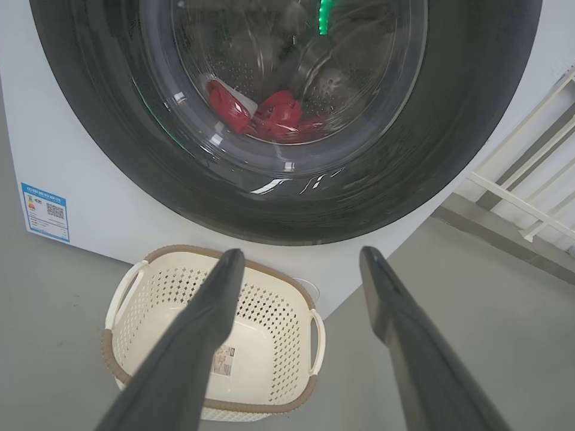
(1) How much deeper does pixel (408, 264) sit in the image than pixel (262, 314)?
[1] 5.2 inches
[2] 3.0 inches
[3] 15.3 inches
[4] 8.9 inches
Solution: 3
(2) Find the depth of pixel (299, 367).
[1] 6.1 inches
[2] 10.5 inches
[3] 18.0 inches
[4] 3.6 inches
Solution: 3
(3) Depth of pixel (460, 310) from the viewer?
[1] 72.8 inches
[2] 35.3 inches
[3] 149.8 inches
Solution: 2
